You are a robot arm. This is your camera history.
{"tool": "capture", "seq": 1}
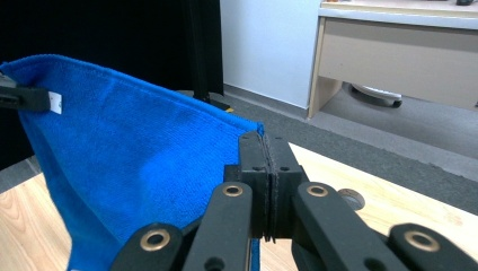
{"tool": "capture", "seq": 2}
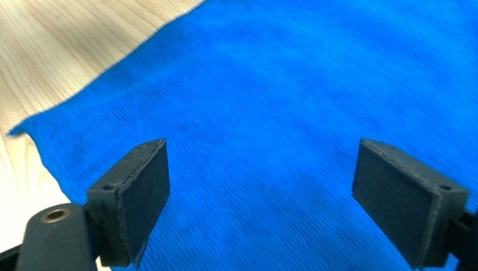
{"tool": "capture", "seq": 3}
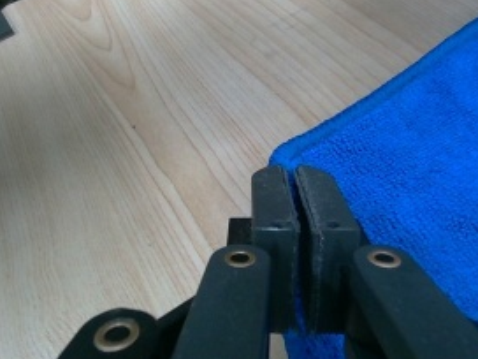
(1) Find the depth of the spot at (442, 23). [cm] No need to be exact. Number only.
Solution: 20
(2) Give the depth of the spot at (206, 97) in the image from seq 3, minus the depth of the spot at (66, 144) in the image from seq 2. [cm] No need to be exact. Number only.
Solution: 4
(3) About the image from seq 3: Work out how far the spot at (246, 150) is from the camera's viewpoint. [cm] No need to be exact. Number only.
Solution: 17
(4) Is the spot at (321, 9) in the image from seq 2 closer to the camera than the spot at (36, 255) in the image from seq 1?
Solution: yes
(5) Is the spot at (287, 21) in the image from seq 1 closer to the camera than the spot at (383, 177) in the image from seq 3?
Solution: no
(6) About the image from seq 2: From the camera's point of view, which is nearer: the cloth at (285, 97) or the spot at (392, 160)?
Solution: spot at (392, 160)
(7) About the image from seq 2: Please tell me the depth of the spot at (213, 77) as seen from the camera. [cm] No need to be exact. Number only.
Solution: 17
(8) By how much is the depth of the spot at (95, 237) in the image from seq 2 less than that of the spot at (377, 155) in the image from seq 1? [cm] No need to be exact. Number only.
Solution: 131
